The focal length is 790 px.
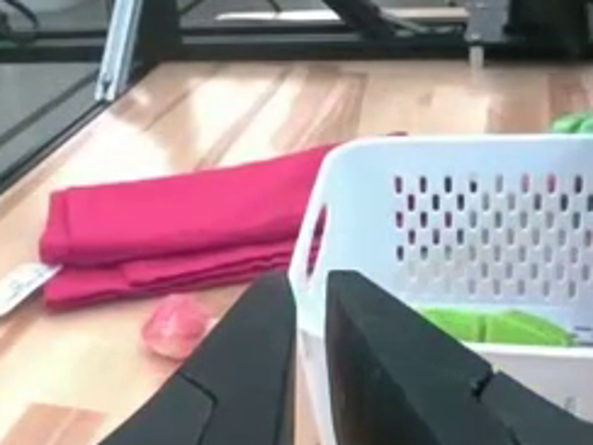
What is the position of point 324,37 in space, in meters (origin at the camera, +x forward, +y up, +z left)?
(0.755, 0.178, -0.026)

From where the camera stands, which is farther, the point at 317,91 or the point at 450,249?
the point at 317,91

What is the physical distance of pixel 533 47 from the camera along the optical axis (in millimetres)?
691

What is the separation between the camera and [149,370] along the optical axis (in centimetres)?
36.6

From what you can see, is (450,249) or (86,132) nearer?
(450,249)

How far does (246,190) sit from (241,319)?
15.76 inches

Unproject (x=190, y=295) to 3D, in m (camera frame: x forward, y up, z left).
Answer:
(0.416, -0.038, 0.056)

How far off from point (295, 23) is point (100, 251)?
0.44 metres

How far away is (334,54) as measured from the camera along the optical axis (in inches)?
29.55

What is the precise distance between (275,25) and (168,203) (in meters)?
0.38

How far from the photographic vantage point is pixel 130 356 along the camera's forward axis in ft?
1.23

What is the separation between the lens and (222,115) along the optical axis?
644 millimetres

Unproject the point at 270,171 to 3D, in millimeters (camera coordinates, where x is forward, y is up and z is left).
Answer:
(505, 33, 17)

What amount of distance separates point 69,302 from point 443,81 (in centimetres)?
38.8

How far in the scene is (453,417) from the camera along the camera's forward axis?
7.3cm

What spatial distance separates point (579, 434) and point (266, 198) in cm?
40.9

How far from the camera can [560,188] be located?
13.75 inches

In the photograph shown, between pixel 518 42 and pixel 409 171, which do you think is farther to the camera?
pixel 518 42

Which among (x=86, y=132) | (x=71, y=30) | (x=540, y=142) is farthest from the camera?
(x=71, y=30)

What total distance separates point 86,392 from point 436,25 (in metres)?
0.51

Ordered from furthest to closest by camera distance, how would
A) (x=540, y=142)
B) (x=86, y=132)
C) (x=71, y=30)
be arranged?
1. (x=71, y=30)
2. (x=86, y=132)
3. (x=540, y=142)

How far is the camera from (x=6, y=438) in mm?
332

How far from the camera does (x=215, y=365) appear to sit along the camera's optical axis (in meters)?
0.08
